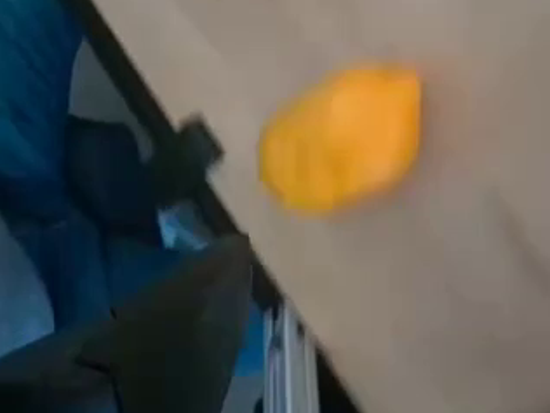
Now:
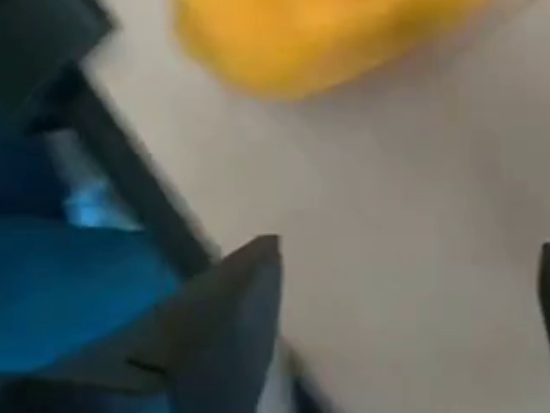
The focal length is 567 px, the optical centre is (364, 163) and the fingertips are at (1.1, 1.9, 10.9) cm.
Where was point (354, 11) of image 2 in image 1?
[340, 187]
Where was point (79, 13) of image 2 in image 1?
[206, 150]
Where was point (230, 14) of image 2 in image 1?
[285, 180]
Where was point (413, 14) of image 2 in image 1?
[367, 188]
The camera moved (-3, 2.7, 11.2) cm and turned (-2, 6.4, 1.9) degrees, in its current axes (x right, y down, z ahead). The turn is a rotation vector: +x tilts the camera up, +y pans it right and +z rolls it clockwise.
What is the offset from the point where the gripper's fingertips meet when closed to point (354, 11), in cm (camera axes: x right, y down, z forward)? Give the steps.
In image 1: (340, 187)
Lens distortion: small
Without the rotation = (340, 187) rotated by (2, -6.4, -1.9) degrees = (277, 169)
Shift in y = 169 - 11 = 158 px
Pixels from centre = 169 - 163 = 6 px
Depth = (focal length * move down - pixels from centre * move ahead) / shift = (567 * 2.7 - 6 * 11.2) / 158 = (1530.9 - 67.2) / 158 = 1463.7 / 158 = 9.3 cm
Right of the camera = (x - centre x) * depth / focal length = (354 - 364) * 9.3 / 567 = -0.2 cm
Down from the camera = (y - centre y) * depth / focal length = (11 - 163) * 9.3 / 567 = -2.5 cm
Offset = (right, down, depth) - fingertips = (-0.2, -2.5, 9.3) - (1.1, 1.9, 10.9) = (-1.3, -4.4, -1.6) cm
Would closing now pinch that exact spot? no
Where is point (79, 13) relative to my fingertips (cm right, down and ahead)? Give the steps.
In image 1: (206, 150)
Lens distortion: small
Without the rotation = (206, 150) rotated by (2, -6.4, -1.9) degrees = (134, 136)
Shift in y = 136 - 13 = 123 px
Pixels from centre = 136 - 163 = -27 px
Depth = (focal length * move down - pixels from centre * move ahead) / shift = (567 * 2.7 - (-27) * 11.2) / 123 = (1530.9 - (-302.4)) / 123 = 1833.3 / 123 = 14.9 cm
Right of the camera = (x - centre x) * depth / focal length = (79 - 364) * 14.9 / 567 = -7.5 cm
Down from the camera = (y - centre y) * depth / focal length = (13 - 163) * 14.9 / 567 = -3.9 cm
Offset = (right, down, depth) - fingertips = (-7.5, -3.9, 14.9) - (1.1, 1.9, 10.9) = (-8.6, -5.8, 4.0) cm
Would closing now pinch that exact spot? no
